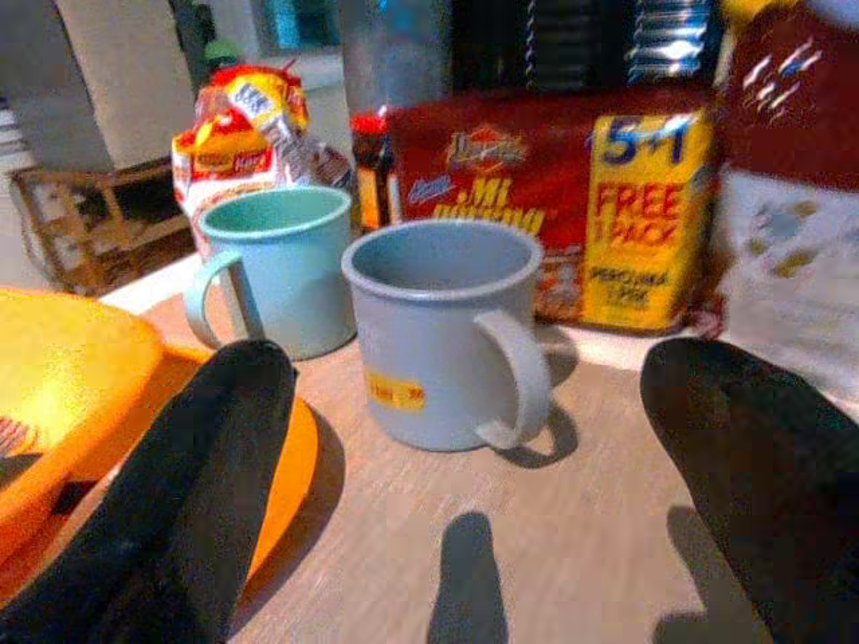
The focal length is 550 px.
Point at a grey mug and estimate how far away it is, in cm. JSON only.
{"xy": [443, 329], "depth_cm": 20.7}
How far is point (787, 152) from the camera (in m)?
0.217
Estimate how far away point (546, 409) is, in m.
0.204
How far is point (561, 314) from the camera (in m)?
0.322
